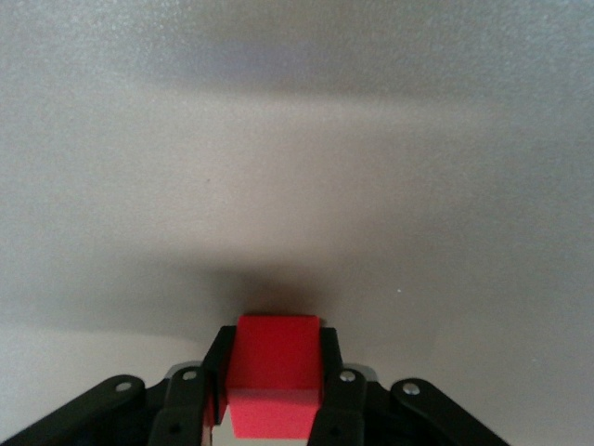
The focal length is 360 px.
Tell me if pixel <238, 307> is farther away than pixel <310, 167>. Yes.
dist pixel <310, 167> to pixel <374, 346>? ~3.4 inches
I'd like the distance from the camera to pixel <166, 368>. About 6.6 inches.
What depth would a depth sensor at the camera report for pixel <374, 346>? Approximately 6.1 inches.
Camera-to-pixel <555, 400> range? 6.6 inches or so.
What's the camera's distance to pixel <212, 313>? I'd estimate 5.9 inches.
